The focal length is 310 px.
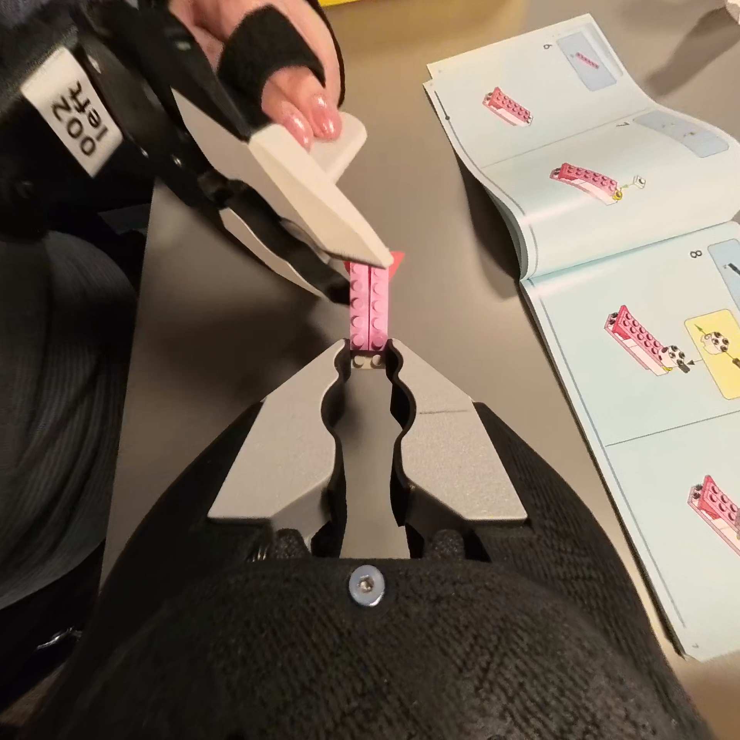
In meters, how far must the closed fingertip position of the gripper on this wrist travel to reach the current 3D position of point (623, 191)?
0.162

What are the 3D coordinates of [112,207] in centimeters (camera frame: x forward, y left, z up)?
(34.4, 28.5, 18.0)

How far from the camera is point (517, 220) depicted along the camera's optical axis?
0.561 ft

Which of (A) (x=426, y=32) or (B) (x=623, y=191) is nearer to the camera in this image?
(B) (x=623, y=191)

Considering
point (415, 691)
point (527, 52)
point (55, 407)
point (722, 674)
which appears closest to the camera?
point (415, 691)

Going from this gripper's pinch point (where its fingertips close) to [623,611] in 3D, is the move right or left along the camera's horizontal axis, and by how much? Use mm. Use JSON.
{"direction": "right", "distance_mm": 41}

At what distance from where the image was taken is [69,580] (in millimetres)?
267

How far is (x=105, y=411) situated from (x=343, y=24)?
1.191ft

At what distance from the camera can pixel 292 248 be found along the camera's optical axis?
0.542 ft

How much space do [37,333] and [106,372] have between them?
46 millimetres

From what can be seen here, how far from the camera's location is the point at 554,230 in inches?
6.69

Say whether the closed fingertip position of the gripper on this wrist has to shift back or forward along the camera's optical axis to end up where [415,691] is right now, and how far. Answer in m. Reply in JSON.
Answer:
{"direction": "back", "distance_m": 0.113}

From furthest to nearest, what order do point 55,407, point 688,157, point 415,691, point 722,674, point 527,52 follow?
1. point 527,52
2. point 55,407
3. point 688,157
4. point 722,674
5. point 415,691

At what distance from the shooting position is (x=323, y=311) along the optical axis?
19.9cm

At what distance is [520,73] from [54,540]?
47.4cm

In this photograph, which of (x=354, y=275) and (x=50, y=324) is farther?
(x=50, y=324)

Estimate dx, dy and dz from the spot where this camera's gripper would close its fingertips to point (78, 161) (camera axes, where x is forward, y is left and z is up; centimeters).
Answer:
(-0.6, 13.8, 8.6)

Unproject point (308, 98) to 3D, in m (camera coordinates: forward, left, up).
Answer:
(0.127, 0.025, 0.111)

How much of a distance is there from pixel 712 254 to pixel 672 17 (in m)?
0.193

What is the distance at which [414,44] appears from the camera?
243mm

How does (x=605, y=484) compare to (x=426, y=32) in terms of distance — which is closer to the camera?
(x=605, y=484)

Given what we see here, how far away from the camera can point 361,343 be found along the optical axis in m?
0.135

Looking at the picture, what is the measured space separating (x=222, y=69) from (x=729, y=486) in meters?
0.295

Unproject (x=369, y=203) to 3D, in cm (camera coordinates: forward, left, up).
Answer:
(21.4, 0.0, 11.5)

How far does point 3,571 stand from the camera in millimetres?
203

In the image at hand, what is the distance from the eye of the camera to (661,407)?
0.539 feet

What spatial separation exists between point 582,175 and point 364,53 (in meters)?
0.200
